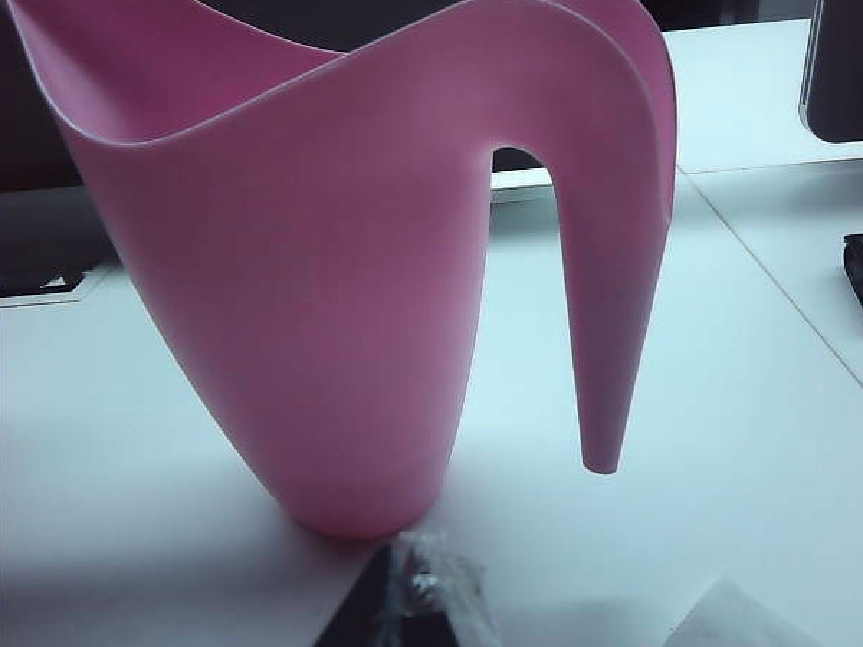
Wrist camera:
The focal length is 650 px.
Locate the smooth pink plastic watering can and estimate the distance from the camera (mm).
(355, 259), 186 mm
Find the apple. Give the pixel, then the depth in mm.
not in this picture
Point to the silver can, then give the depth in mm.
no silver can visible
